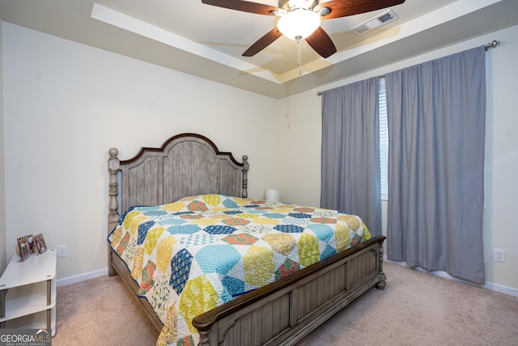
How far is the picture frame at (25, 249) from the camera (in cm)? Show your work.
Edges: (23, 236), (23, 260)
Real size ~ 20.7 cm
Size in pixels = 260 - 236 = 24 px
Focal length ~ 240 px
Depth = focal length * real size / size in pixels = 240 * 20.7 / 24 = 207.0 cm
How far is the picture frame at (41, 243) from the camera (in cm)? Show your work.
Edges: (37, 234), (42, 253)
Real size ~ 18.0 cm
Size in pixels = sqrt((42 - 37)**2 + (253 - 234)**2) = 20 px
Depth = focal length * real size / size in pixels = 240 * 18.0 / 20 = 216.0 cm
